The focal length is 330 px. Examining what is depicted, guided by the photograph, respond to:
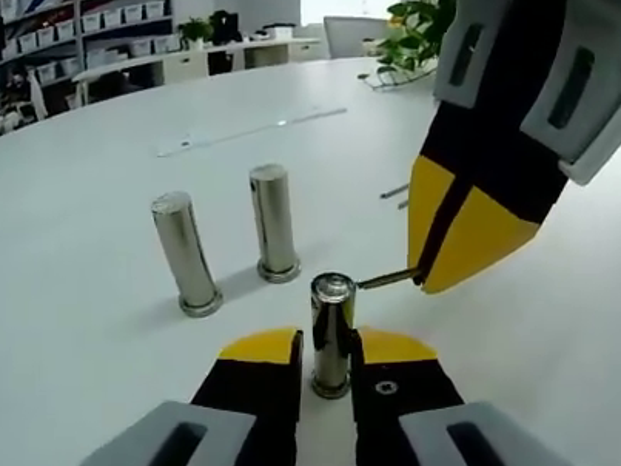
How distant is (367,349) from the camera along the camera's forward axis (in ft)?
0.308

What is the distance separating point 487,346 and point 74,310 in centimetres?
23.6

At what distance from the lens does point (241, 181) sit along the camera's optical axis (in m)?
0.296

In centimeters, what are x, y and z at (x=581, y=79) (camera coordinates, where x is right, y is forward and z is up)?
(7.8, 6.1, 4.0)

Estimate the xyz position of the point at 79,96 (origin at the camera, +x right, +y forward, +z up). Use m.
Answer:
(-2.147, 2.252, 1.154)

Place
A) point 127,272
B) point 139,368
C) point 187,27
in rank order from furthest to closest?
point 187,27 → point 127,272 → point 139,368

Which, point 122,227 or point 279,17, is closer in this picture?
point 122,227

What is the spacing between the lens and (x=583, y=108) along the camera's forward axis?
6.2cm

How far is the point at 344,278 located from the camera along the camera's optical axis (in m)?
0.106

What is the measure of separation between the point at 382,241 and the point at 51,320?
22.7cm

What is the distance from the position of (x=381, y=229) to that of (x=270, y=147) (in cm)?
19.2

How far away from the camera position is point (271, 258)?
18.4 cm

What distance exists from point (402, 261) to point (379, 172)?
0.425 ft

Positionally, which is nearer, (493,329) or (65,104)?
(493,329)

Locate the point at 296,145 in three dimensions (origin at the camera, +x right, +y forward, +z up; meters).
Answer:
(-0.016, 0.367, 0.100)

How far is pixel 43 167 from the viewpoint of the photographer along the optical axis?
35.5cm

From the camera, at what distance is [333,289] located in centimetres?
10.2

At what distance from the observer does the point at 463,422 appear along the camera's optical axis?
0.056 meters

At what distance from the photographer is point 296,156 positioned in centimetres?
34.1

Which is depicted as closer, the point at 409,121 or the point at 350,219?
the point at 350,219

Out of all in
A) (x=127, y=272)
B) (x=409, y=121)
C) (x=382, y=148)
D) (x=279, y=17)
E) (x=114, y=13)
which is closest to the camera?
(x=127, y=272)

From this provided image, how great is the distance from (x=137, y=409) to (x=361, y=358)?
0.108 meters

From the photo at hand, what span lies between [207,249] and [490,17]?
0.681ft
